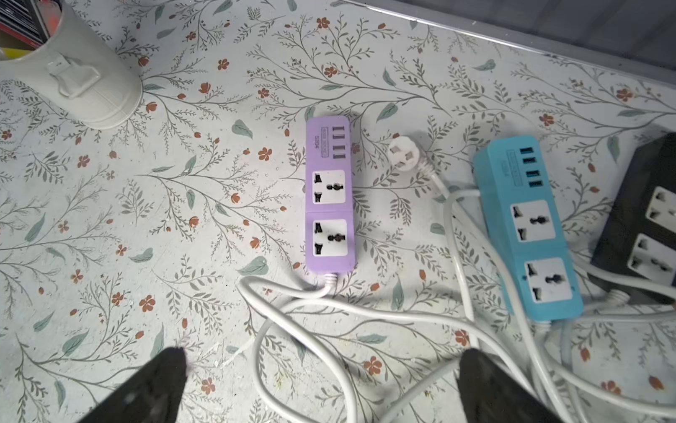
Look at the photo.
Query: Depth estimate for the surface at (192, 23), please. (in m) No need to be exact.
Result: 0.39
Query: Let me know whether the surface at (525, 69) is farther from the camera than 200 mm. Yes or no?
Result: yes
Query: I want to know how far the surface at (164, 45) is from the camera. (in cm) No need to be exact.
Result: 38
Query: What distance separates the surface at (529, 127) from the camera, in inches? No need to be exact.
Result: 13
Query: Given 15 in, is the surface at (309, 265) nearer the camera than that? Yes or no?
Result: yes
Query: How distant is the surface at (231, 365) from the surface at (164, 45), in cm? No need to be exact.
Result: 40
